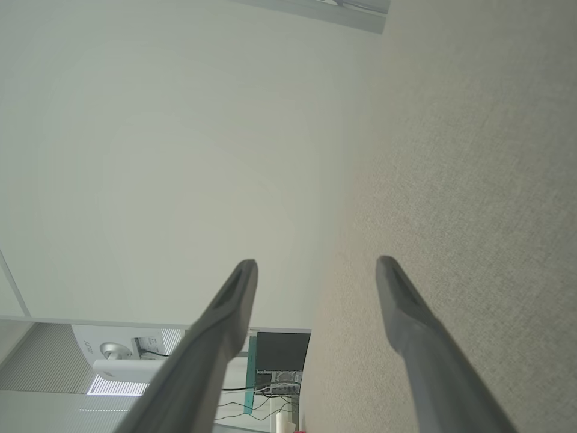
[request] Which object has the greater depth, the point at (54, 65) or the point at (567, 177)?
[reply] point at (54, 65)
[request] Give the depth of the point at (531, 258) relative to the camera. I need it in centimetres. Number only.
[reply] 13.6
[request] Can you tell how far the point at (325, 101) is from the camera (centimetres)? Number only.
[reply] 73.2
